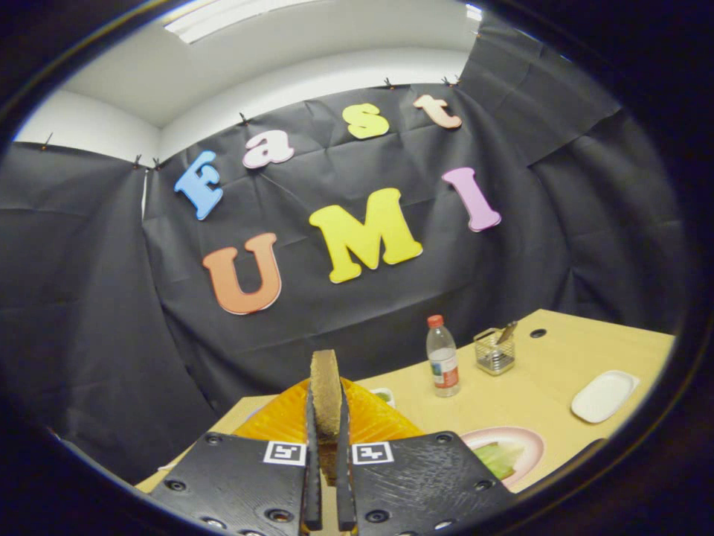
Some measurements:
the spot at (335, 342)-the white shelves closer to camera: Not in frame
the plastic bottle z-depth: 45.9 centimetres
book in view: No
